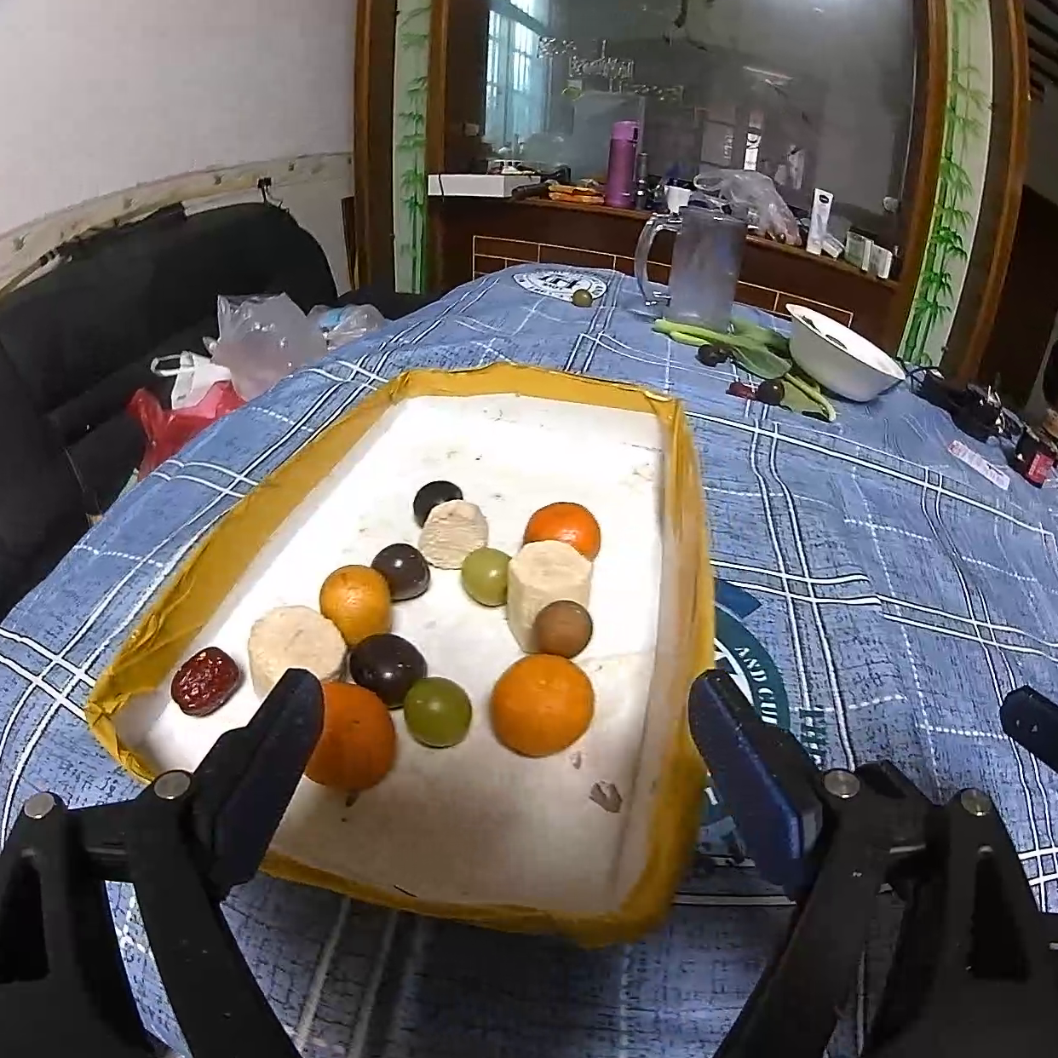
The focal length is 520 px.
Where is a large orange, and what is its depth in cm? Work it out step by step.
Pixel: (544, 696)
Endpoints: (490, 705), (593, 705)
Span in the image = 593 − 490 = 103 px
Real span ≈ 3.4 cm
Distance = focal length × real span / span in the image = 520 × 3.4 / 103 = 17.2 cm
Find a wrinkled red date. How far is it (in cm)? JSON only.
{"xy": [209, 677], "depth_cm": 16.4}
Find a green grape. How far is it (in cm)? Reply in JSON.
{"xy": [435, 704], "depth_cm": 16.5}
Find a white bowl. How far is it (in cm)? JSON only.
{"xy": [829, 350], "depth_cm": 41.4}
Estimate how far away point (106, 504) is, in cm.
67.2
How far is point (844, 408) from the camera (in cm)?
43.5
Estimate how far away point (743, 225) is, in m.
0.460
